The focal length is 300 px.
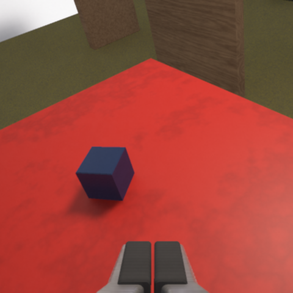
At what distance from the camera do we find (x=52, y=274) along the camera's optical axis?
0.763 ft

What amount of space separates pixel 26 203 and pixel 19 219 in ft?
0.07

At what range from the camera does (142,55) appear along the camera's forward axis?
275.9 cm

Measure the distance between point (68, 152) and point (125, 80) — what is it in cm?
16.4

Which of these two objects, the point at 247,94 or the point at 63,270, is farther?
the point at 247,94

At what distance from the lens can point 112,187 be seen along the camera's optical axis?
26.3 cm

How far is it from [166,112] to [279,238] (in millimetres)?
205

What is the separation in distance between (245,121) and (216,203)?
11.6 cm

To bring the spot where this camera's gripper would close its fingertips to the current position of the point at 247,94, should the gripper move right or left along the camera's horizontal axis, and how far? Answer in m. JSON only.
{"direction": "right", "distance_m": 0.645}

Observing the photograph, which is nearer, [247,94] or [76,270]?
[76,270]

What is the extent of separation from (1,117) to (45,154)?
2321 mm

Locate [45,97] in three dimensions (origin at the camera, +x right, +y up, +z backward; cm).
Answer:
(-84.1, 40.7, -252.8)

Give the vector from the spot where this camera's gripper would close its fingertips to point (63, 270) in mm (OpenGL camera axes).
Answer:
(-66, -50, -116)

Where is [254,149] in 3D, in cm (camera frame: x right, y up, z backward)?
(10.5, -0.3, -28.5)

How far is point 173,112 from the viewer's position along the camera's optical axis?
36.5 cm

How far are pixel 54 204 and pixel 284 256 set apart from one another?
0.20m

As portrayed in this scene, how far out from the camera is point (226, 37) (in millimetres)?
1629

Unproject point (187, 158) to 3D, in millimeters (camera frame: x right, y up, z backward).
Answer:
(41, -12, -297)

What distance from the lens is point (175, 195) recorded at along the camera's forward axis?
0.26 meters

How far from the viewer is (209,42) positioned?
177.0 centimetres

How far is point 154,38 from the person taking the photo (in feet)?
7.52

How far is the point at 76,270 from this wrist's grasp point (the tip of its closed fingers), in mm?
136

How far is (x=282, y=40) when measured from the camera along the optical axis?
2.38 metres
